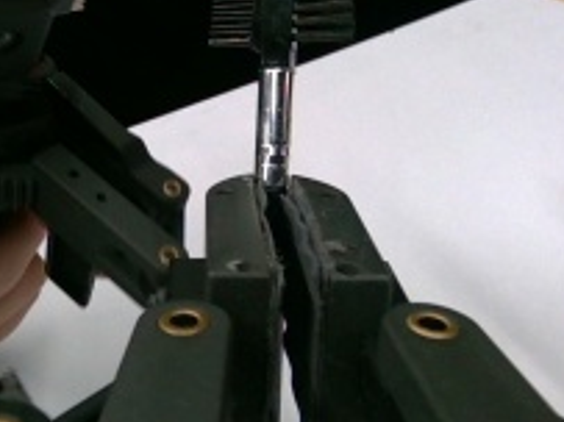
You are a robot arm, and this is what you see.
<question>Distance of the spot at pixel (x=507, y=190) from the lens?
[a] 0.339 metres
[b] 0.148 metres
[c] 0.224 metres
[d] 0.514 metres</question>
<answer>[a]</answer>
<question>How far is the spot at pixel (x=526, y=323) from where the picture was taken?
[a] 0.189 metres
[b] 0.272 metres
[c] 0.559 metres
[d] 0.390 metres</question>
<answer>[b]</answer>
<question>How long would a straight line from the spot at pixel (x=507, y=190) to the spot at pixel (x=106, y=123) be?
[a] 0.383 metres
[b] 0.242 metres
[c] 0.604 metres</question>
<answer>[b]</answer>
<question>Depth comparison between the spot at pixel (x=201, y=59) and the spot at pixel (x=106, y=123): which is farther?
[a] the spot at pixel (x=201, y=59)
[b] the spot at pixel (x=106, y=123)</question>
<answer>[a]</answer>
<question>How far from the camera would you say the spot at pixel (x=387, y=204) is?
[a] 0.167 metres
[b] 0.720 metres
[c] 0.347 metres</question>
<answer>[c]</answer>
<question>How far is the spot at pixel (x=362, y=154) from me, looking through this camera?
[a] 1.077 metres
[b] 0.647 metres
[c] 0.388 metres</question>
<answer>[c]</answer>
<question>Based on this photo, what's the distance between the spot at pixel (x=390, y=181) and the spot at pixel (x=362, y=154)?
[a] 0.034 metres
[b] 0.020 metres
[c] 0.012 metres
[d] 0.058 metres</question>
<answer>[a]</answer>
